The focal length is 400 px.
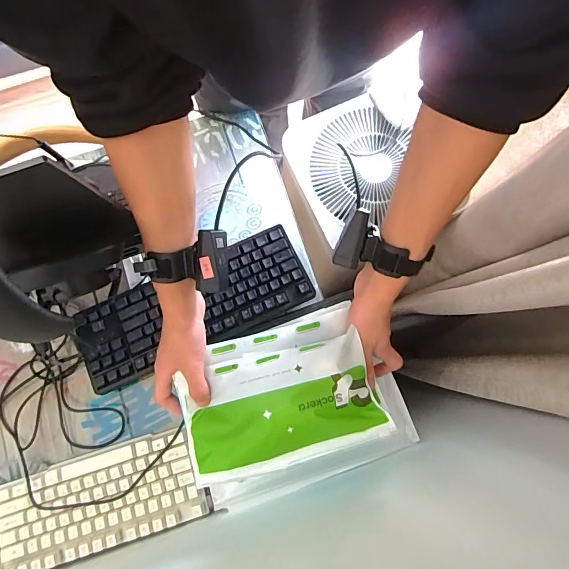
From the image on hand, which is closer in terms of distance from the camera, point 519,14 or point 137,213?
point 519,14

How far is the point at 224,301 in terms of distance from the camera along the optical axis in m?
0.610

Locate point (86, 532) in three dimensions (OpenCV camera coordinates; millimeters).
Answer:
(-282, 353, 571)

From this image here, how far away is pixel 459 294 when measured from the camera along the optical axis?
1.816ft

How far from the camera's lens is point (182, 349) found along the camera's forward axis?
1.556ft

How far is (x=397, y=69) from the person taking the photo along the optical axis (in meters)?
0.658

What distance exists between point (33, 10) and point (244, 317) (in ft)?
1.398

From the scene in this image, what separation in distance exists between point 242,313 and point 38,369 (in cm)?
31.8

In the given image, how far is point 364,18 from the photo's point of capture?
35.3cm

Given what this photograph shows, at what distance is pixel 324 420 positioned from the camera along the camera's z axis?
45.2 cm

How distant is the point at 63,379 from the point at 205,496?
284 millimetres

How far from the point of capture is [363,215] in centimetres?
46.1

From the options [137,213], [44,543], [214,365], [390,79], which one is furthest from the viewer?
[390,79]

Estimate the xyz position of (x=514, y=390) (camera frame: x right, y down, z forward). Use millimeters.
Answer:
(321, 149, 560)

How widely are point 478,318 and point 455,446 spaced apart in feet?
1.196

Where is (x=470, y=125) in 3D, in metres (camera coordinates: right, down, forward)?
(0.161, -0.138, 0.348)

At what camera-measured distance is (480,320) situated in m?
0.818

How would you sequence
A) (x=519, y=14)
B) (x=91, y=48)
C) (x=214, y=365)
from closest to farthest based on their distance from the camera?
(x=519, y=14), (x=91, y=48), (x=214, y=365)

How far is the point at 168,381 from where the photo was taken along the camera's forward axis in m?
0.509

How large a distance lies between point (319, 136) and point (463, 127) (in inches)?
14.67

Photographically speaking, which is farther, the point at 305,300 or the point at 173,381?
the point at 305,300

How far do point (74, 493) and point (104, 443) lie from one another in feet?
0.241

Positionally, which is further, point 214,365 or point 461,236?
point 461,236
